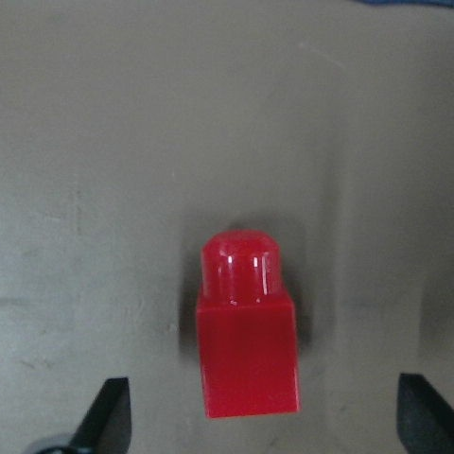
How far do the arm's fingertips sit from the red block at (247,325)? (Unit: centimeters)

approx 3.5 centimeters

